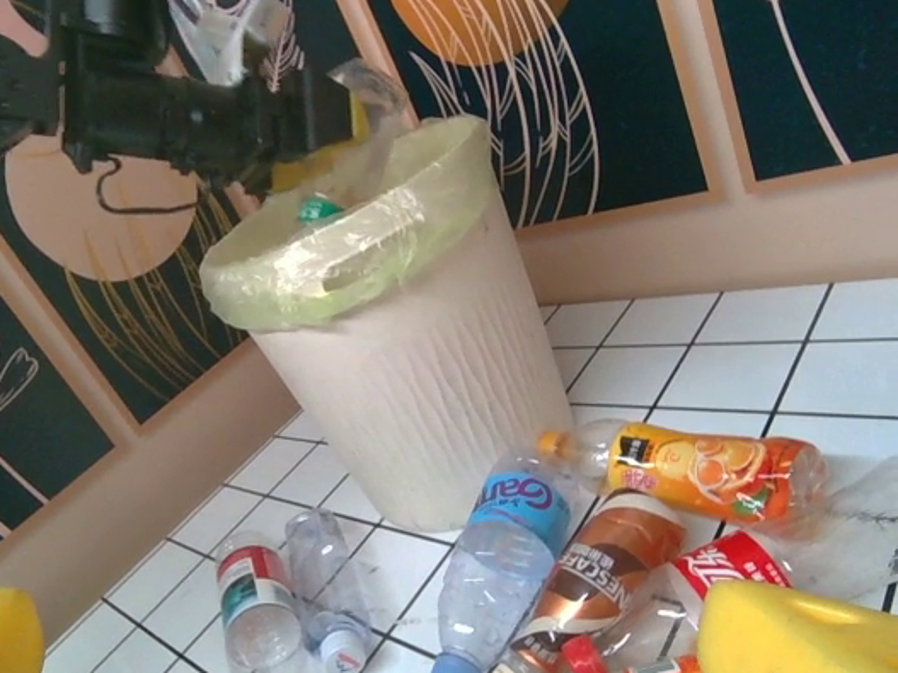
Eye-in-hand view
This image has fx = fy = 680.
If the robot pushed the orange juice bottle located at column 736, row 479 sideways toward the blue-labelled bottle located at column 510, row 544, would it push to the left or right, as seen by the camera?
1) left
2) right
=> 1
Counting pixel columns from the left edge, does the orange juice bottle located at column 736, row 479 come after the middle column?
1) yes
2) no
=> 1
